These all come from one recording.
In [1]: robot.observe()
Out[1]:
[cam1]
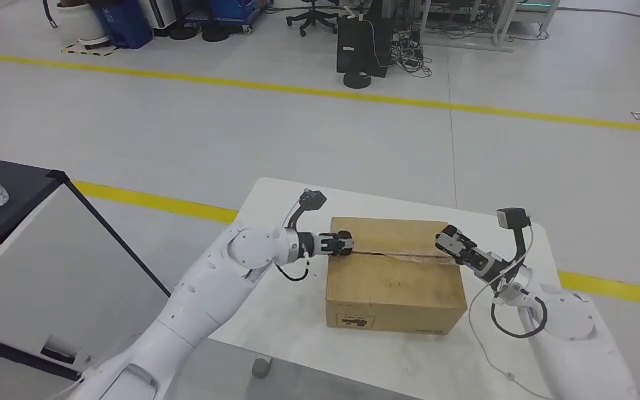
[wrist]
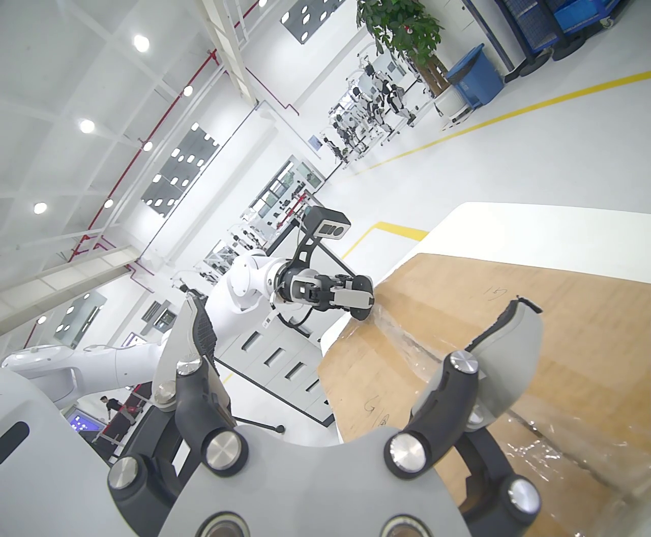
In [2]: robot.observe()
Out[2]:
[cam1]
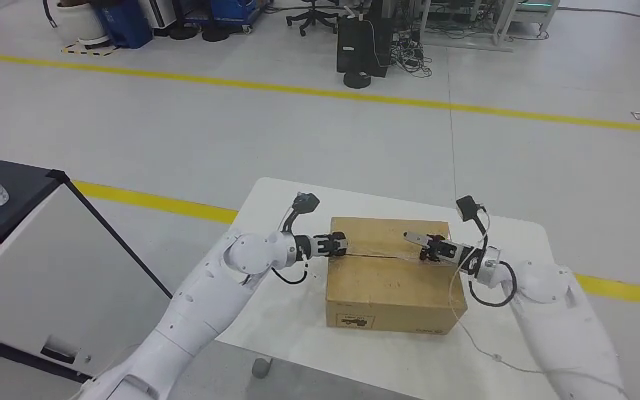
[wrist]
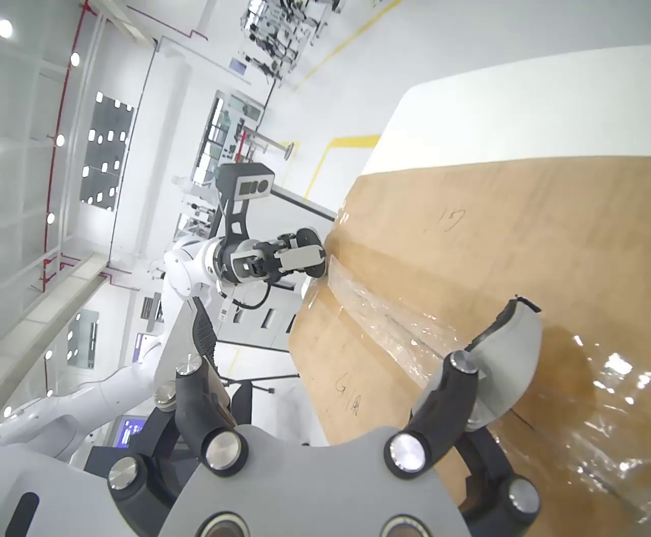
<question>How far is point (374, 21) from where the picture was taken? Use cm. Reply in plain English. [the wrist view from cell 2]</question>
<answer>Seen from the camera, point (374, 21) lies at a depth of 225 centimeters.</answer>
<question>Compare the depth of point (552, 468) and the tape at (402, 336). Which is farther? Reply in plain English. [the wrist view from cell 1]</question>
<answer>Checking point (552, 468) against the tape at (402, 336), the farther from the camera turns out to be the tape at (402, 336).</answer>
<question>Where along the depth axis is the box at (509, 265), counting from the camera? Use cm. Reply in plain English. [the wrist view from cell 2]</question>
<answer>The camera sees the box at (509, 265) at a depth of 12 centimeters.</answer>
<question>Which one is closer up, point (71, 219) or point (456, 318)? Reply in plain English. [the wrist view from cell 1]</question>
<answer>Of point (456, 318) and point (71, 219), the one nearer the lens is point (456, 318).</answer>
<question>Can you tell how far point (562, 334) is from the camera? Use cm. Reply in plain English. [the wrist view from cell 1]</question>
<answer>Point (562, 334) is at a depth of 16 centimeters.</answer>
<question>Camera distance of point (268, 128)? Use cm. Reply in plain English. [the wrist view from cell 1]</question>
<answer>Relative to the camera, point (268, 128) sits at a depth of 496 centimeters.</answer>
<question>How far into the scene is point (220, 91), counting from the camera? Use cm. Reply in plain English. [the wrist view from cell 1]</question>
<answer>Point (220, 91) has a depth from the camera of 473 centimeters.</answer>
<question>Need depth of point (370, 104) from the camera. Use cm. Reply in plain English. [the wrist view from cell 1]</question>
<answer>Point (370, 104) lies at roughly 431 centimeters from the camera.</answer>
